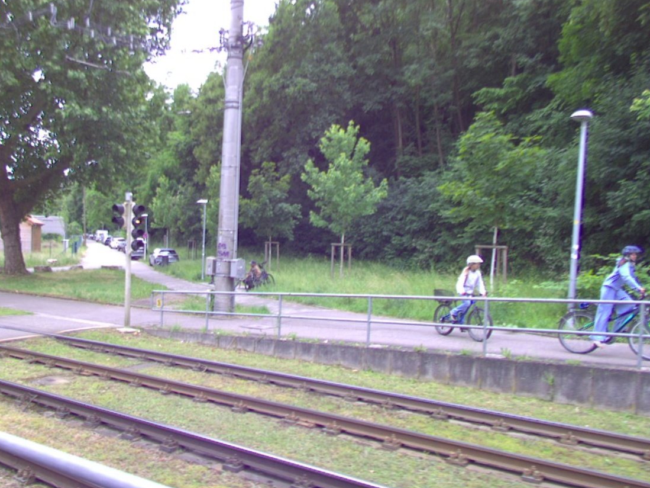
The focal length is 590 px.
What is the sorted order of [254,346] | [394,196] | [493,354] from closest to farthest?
[493,354], [254,346], [394,196]

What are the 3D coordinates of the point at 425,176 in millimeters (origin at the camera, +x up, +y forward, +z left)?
(3586, 34099, -5343)

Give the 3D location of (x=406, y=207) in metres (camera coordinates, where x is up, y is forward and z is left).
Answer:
(1.97, 35.17, -4.49)

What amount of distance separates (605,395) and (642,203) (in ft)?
46.3

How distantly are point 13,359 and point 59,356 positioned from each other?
90cm

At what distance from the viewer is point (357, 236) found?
125 ft

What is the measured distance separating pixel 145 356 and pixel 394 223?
26.2 meters

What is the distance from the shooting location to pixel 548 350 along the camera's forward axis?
9.80 meters

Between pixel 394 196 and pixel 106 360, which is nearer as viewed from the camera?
pixel 106 360

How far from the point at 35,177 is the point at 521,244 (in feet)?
73.7

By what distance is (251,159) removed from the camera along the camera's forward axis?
48.1 metres

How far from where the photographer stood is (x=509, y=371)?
367 inches

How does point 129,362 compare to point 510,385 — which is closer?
point 510,385

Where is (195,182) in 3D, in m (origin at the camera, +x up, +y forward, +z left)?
(5.27, 50.57, 11.25)

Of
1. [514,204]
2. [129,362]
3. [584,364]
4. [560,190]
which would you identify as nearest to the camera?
[584,364]

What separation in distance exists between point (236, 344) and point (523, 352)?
543 centimetres

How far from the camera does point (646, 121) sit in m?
20.7

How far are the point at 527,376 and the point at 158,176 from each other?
187ft

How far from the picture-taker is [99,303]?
18.6m

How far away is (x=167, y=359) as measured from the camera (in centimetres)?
1066

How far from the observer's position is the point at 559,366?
8.97 meters

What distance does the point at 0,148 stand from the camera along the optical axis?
88.3ft

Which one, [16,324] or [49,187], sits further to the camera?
[49,187]
